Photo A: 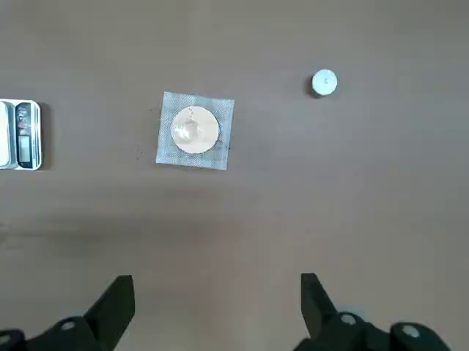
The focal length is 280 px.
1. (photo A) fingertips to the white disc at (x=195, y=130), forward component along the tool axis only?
Approx. 35.5 cm.
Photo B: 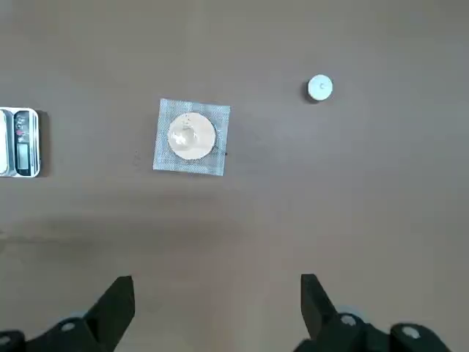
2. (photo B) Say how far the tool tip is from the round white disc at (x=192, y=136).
Approx. 37.4 cm.
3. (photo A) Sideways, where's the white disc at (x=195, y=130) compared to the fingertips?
Left 6.3 cm.
